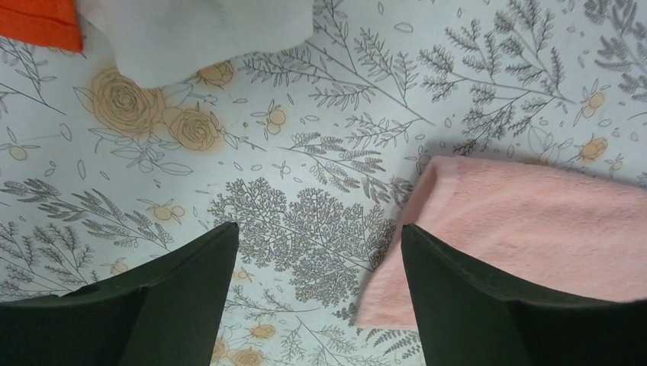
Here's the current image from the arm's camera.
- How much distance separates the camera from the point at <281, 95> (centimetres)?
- 20.2 centimetres
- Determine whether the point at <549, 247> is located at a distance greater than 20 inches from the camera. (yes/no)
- No
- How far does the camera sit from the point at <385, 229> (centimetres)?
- 25.5 centimetres
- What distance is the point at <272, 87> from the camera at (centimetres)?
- 19.9 centimetres
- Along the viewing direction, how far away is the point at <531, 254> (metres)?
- 0.279 metres
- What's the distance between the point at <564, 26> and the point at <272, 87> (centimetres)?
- 18.5 centimetres
